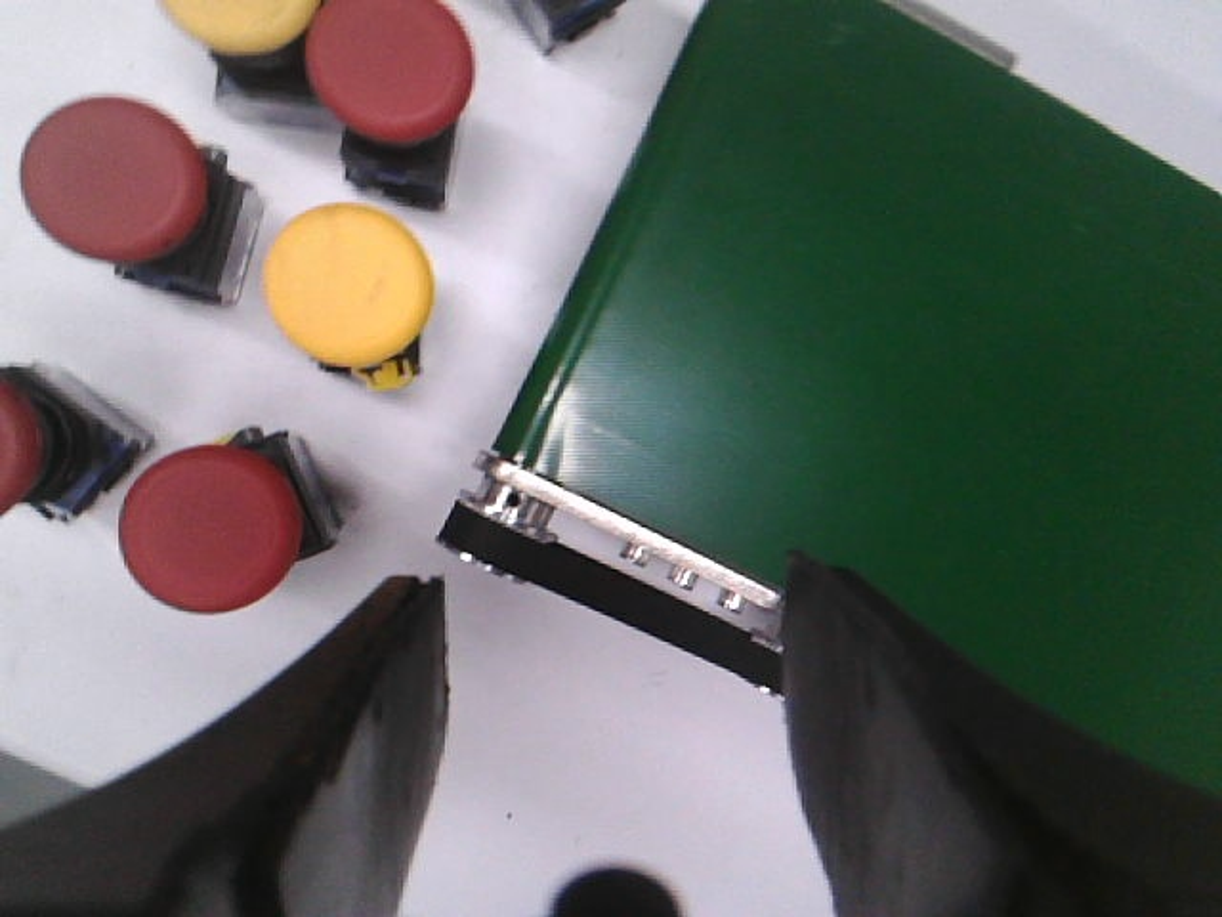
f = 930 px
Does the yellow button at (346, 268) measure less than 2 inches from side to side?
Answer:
yep
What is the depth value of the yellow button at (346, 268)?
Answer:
8.6 inches
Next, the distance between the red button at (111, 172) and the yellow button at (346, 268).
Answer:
2.1 inches
